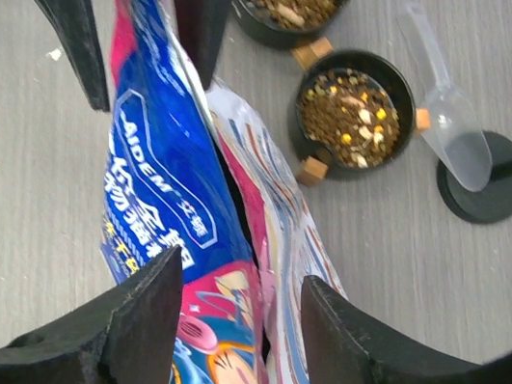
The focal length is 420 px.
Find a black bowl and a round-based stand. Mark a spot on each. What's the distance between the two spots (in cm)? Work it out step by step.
Black bowl: at (357, 60), depth ≈ 43.6 cm
Round-based stand: at (487, 206), depth ≈ 46.9 cm
Gap across the image ≈ 21.8 cm
Depth gap = 46.9 - 43.6 = 3.3 cm
Distance = sqrt(gap across the image^2 + depth gap^2) = sqrt(21.8^2 + 3.3^2) = 22.0 cm
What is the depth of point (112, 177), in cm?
20.7
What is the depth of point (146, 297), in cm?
11.2
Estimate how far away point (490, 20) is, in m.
0.51
